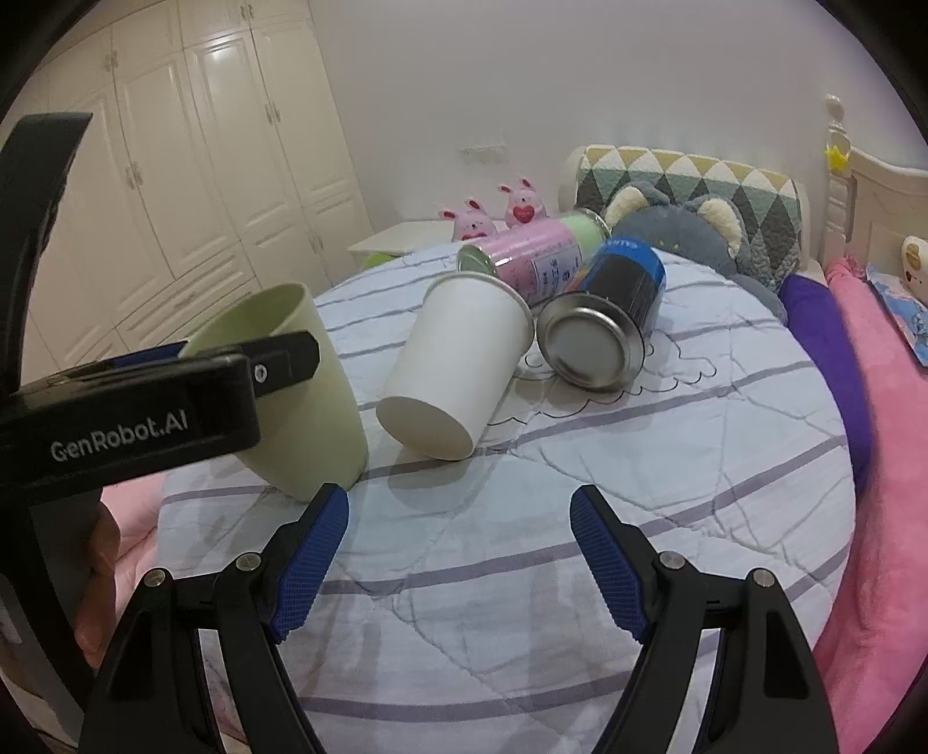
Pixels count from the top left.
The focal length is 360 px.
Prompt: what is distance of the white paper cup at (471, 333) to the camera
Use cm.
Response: The camera is 17.5 cm from the white paper cup at (471, 333).

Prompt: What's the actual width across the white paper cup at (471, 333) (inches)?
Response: About 2.2 in, judging by the image.

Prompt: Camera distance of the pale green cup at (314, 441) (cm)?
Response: The pale green cup at (314, 441) sits about 14.9 cm away.

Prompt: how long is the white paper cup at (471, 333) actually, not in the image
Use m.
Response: It's about 0.102 m long.

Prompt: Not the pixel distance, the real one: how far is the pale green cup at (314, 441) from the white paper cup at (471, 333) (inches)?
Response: About 3.6 in apart.

